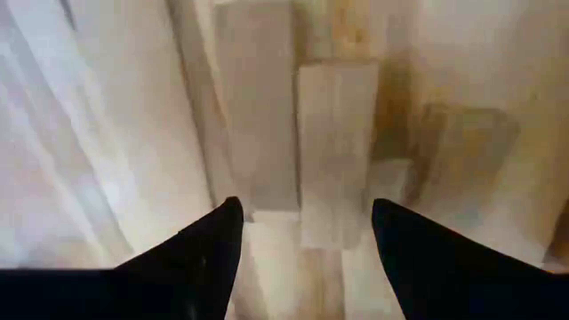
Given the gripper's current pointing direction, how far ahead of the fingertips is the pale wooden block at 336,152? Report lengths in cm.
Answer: 1.3 centimeters
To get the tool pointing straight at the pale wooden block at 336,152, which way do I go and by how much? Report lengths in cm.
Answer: 1.0 centimeters to the right, 2.0 centimeters up
